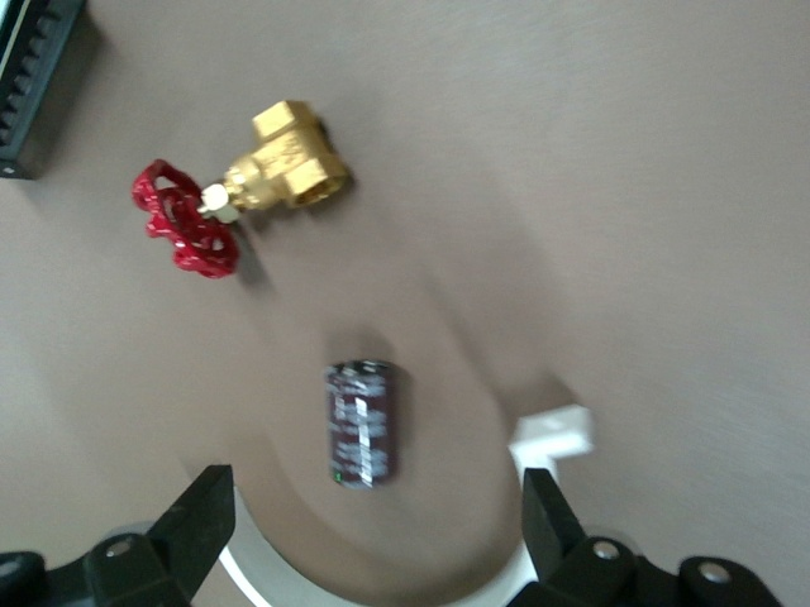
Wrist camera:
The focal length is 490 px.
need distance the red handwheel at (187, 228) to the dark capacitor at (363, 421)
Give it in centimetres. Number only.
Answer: 10
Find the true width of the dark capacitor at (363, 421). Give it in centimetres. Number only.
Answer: 3
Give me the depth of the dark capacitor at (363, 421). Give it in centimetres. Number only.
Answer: 19
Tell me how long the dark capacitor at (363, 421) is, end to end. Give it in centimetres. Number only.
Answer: 5
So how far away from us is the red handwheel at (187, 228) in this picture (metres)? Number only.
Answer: 0.19
